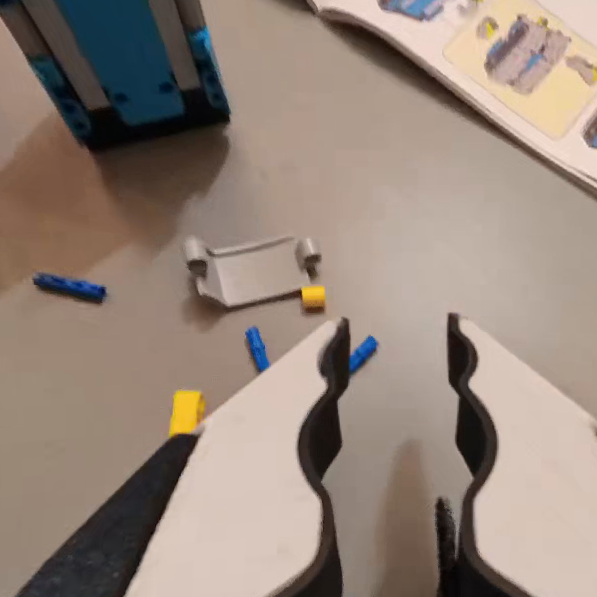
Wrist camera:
The depth of the spot at (356, 4) is 260mm.
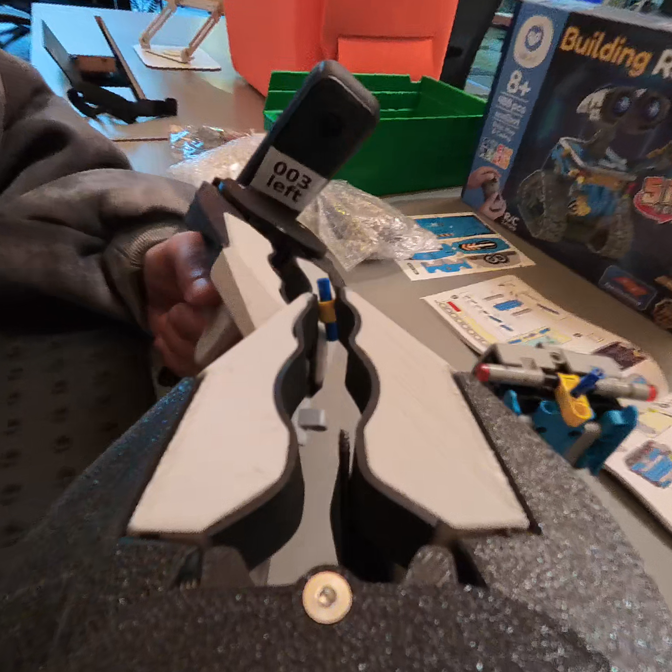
The depth of the spot at (263, 394) is 90mm.
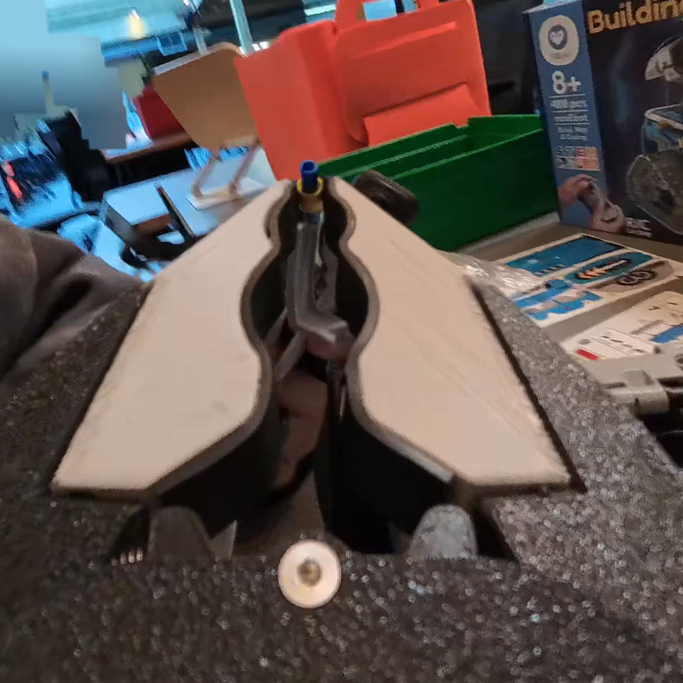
The depth of the spot at (625, 312) is 393mm.
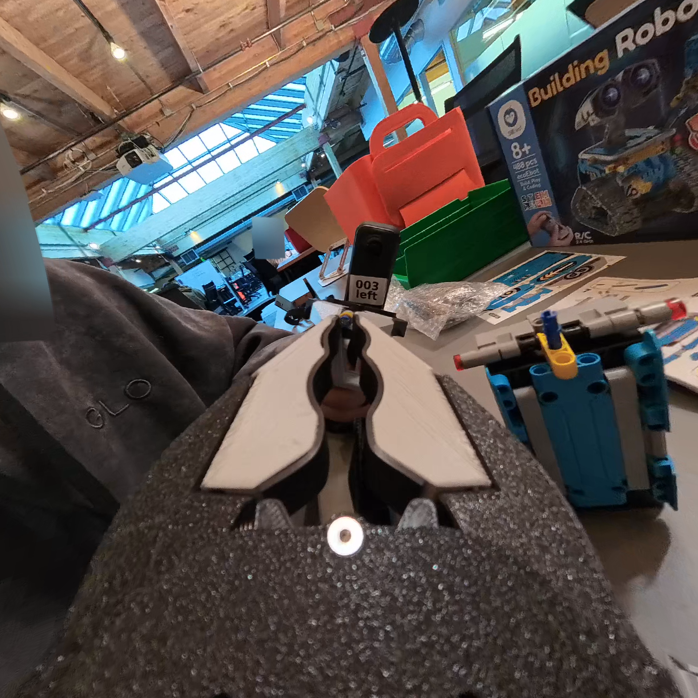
The depth of the spot at (275, 500) is 60mm.
